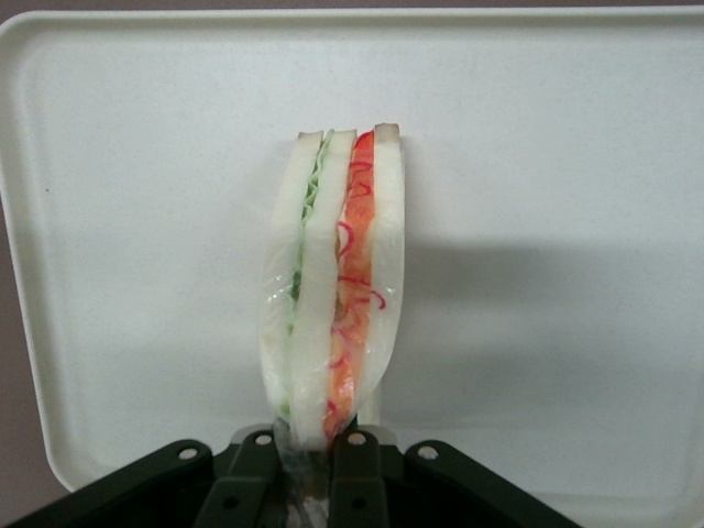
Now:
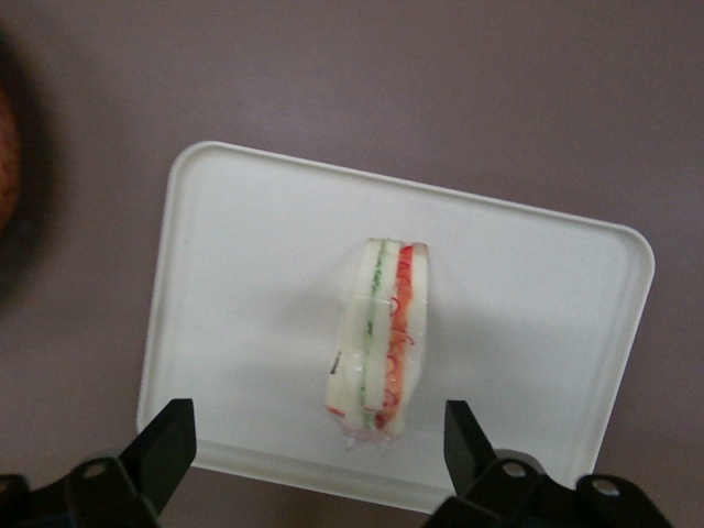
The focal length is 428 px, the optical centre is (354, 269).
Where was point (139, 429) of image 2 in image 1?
[59, 467]
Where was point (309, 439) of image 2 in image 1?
hidden
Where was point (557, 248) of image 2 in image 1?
[635, 79]
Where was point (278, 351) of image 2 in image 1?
[219, 330]
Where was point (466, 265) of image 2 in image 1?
[482, 142]
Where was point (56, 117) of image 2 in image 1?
out of view
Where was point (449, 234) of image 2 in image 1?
[444, 95]
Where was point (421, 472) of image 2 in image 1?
hidden
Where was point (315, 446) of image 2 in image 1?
hidden
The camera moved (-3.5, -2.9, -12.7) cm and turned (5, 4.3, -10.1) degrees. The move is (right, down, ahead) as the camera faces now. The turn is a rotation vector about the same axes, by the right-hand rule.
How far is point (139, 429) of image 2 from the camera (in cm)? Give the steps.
Same point in image 1: (59, 467)
Lens distortion: small
With the camera's turn undone = (59, 467) rotated by (-5, -4.3, 10.1) degrees = (-43, 463)
Parallax in x = -43 - 139 = -182 px
Pixels from centre = -43 - 354 = -397 px
Depth = (focal length * move right - pixels from centre * move ahead) / parallax = (428 * (-3.5) - (-397) * (-12.7)) / (-182) = (-1498 - 5041.9) / (-182) = -6539.9 / (-182) = 35.9 cm
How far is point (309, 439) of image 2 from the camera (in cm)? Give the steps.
Same point in image 1: hidden, so can't triangulate
Depth: about 36.1 cm
